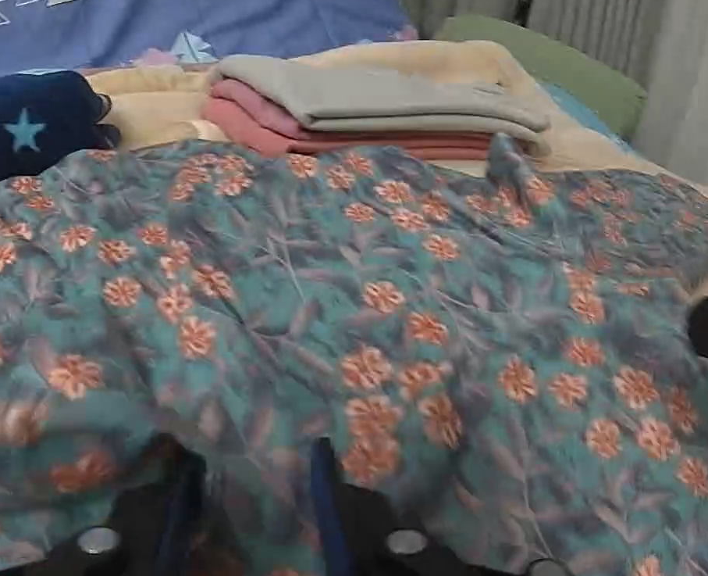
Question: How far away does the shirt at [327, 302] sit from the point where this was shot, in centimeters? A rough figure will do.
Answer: 20 centimeters

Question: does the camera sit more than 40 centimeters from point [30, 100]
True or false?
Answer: false

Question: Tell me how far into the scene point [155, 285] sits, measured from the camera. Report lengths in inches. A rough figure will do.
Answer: 7 inches

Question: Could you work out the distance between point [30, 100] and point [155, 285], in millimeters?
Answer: 170 millimeters

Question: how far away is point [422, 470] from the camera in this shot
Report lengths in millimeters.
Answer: 144 millimeters

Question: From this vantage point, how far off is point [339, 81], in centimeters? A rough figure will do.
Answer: 33 centimeters

